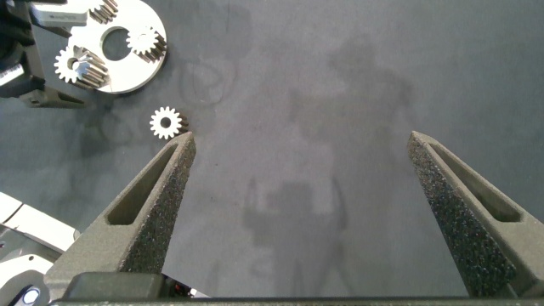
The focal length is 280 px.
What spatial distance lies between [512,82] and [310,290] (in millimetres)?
376

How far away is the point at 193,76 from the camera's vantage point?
38.2 centimetres

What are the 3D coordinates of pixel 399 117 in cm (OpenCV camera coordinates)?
(16.2, -4.7, 36.2)

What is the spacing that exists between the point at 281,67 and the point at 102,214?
329 millimetres

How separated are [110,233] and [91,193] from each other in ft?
1.216

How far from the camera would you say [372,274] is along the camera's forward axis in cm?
35.0

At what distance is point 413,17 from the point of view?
370 millimetres

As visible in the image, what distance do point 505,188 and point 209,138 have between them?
1.272ft

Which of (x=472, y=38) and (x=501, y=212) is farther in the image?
(x=472, y=38)

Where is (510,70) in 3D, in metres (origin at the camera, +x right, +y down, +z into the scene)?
(0.307, -0.108, 0.358)

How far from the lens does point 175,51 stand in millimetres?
386

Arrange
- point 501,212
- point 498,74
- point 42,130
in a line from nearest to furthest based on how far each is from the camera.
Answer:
point 501,212, point 498,74, point 42,130

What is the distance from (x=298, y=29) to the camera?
1.242ft

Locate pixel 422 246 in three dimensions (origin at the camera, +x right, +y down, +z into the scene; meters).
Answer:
(0.186, 0.118, 0.349)

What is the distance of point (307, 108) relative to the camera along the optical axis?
0.370 meters

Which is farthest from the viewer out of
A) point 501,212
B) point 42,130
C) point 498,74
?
point 42,130

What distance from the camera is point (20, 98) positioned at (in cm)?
28.6

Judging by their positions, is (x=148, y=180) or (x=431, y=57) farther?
(x=431, y=57)

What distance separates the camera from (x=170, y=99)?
1.253ft

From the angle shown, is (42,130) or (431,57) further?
(42,130)

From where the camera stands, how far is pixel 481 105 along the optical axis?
35.7cm

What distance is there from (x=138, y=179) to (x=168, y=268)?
32.0 centimetres

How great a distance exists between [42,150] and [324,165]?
1.300 ft
